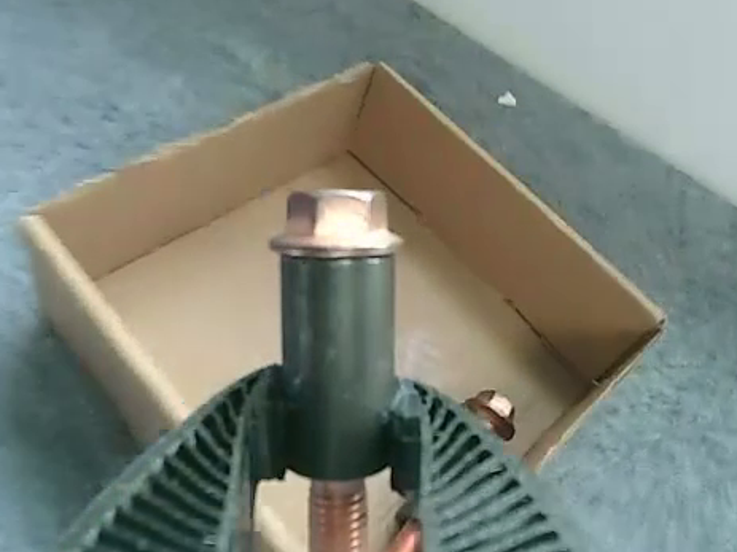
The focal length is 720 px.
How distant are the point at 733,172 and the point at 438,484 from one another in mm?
338

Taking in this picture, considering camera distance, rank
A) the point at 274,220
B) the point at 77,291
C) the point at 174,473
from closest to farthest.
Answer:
the point at 174,473, the point at 77,291, the point at 274,220

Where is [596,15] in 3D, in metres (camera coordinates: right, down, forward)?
(0.116, -0.133, 0.362)

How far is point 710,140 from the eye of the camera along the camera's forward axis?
0.37 meters

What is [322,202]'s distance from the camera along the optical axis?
95 millimetres

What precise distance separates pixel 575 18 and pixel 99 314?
0.29 metres

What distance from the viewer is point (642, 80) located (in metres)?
0.37

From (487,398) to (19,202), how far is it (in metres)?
0.19

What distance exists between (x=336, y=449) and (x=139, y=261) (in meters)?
0.18

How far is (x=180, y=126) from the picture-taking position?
317 millimetres

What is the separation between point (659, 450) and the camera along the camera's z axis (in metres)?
0.28

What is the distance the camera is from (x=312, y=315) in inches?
3.91

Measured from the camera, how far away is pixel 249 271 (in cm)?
27.8

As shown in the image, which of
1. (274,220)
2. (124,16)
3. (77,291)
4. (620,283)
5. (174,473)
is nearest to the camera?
(174,473)

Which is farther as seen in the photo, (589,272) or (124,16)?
(124,16)

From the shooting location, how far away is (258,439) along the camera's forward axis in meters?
0.11

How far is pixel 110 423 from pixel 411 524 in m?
0.10

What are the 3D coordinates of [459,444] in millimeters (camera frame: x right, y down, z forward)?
(13, 24, 102)

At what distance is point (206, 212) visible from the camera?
10.97 inches

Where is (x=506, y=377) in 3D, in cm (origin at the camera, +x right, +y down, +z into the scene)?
(5.4, 3.9, 27.8)

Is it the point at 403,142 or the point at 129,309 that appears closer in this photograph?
the point at 129,309

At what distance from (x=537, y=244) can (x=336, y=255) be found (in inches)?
7.45

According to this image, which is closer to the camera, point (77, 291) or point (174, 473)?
point (174, 473)
